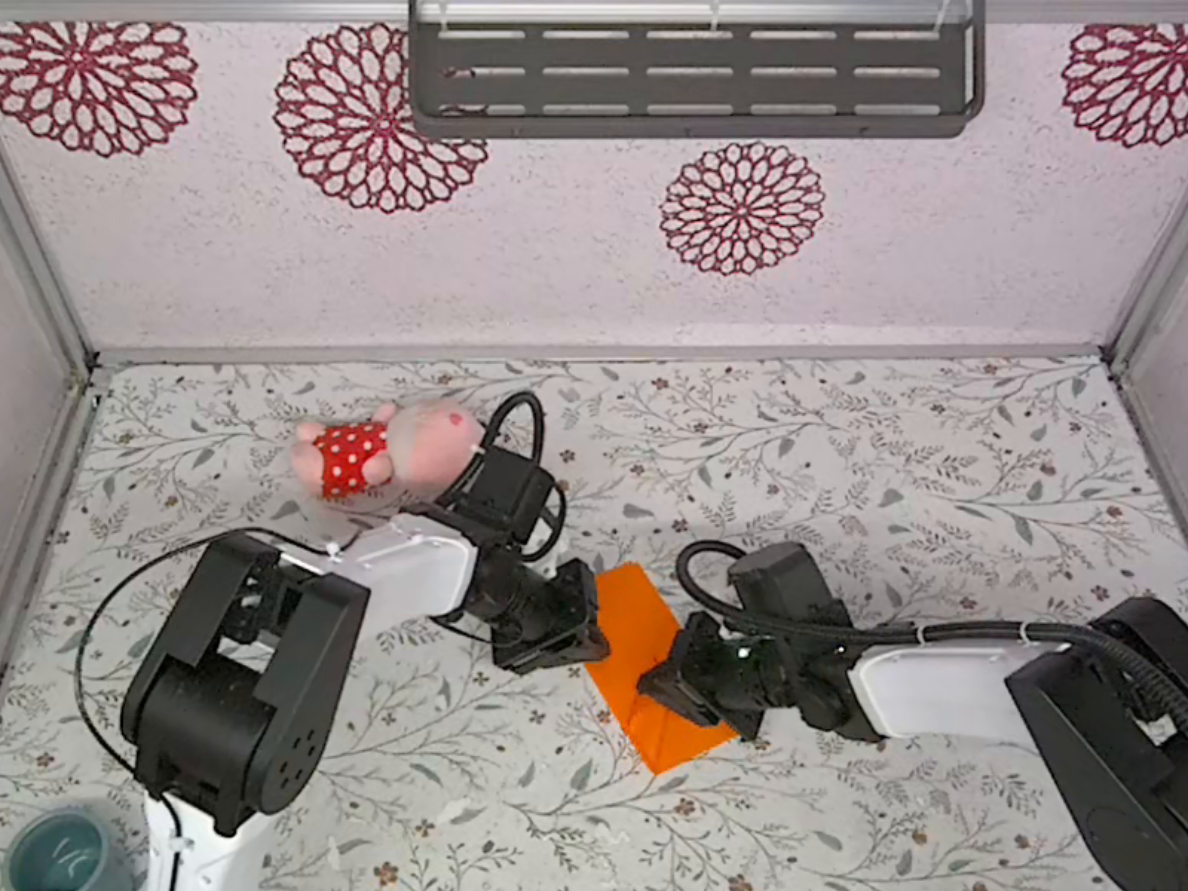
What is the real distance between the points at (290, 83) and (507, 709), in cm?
60.6
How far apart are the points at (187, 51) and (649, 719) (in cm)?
72.6
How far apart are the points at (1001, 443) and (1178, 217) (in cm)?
28.8
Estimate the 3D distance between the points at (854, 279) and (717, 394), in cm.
20.2
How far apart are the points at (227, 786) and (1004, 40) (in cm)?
87.9
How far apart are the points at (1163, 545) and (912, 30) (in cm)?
55.2
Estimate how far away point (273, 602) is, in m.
0.614
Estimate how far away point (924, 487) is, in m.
1.129
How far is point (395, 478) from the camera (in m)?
1.067
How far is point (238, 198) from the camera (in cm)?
112.7
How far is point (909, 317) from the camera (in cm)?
126.0
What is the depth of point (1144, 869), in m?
0.517
